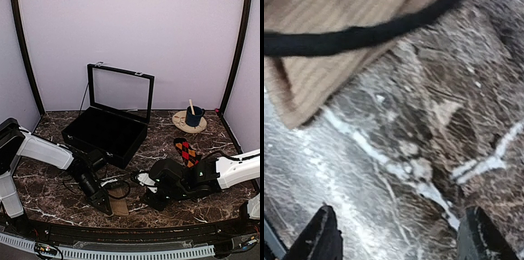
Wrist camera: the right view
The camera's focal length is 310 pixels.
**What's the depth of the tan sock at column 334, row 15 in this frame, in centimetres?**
16.5 centimetres

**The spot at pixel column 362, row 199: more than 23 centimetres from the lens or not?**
no

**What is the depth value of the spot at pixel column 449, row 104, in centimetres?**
16.9 centimetres

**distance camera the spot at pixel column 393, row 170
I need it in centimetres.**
17.2 centimetres

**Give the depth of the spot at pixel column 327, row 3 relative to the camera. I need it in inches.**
6.5 inches

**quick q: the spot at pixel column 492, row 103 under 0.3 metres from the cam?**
yes

